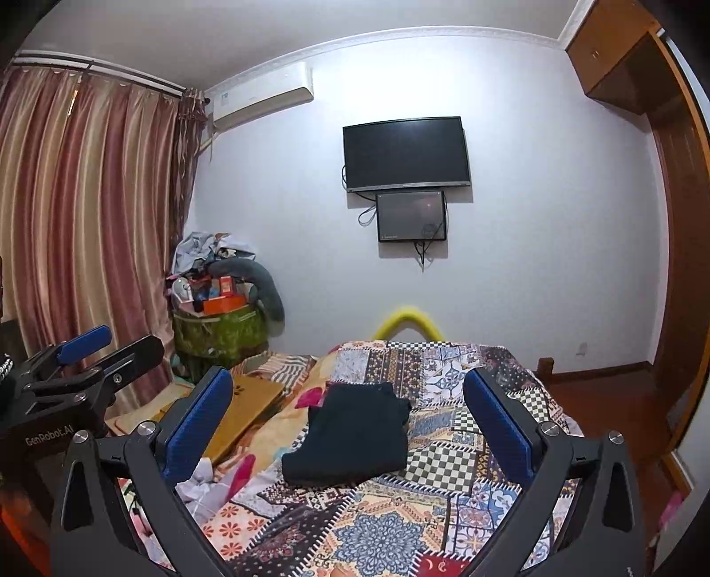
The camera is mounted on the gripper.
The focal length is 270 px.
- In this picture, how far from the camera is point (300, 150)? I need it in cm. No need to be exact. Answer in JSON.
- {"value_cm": 163}
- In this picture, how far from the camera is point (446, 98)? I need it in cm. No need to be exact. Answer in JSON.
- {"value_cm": 128}
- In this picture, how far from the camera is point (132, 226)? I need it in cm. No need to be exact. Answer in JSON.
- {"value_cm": 133}
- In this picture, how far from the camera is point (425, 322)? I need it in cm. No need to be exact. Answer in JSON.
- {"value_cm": 160}
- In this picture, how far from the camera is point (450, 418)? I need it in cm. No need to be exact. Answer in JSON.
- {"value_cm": 57}
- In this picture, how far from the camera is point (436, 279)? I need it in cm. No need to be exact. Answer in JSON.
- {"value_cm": 155}
